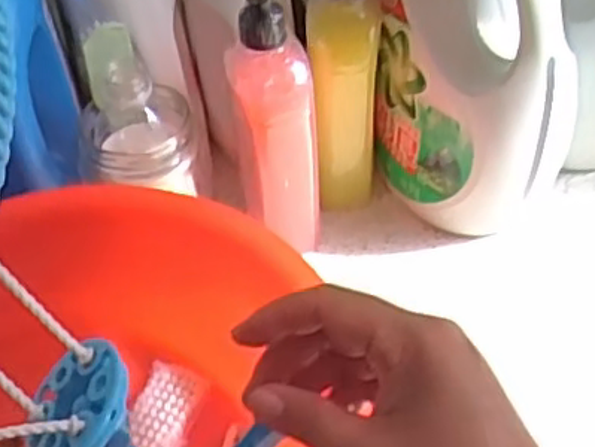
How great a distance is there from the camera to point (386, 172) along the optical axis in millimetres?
691

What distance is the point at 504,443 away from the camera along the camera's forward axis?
310 millimetres

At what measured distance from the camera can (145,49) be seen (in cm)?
62.1

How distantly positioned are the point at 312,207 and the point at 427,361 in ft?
1.133

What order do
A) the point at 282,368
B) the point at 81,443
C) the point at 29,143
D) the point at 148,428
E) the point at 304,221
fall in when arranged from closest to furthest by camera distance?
1. the point at 81,443
2. the point at 282,368
3. the point at 148,428
4. the point at 29,143
5. the point at 304,221

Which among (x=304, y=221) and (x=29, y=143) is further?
(x=304, y=221)

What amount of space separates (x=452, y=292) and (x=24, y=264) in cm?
31.1

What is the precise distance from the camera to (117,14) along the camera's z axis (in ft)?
2.001

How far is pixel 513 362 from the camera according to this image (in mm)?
634

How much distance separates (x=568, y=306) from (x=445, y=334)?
344 mm

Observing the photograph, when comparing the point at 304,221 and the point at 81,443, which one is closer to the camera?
the point at 81,443

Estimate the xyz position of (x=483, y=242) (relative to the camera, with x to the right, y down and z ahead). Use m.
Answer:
(0.138, 0.014, 0.651)

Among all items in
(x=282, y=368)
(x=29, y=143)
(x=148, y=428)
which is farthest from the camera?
(x=29, y=143)

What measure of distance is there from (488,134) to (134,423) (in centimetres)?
29.8

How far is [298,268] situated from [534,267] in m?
0.213

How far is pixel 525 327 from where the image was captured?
0.634 meters

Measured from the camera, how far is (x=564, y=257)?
25.40 inches

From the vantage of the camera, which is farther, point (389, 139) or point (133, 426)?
point (389, 139)

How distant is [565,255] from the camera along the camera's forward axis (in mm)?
646

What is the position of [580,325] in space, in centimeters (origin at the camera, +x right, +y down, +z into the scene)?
(19.9, 7.2, 62.5)

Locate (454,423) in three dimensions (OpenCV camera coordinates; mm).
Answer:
(55, 70, 308)

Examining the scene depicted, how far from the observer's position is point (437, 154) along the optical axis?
61.8 cm

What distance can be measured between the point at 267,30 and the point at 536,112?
18.1cm
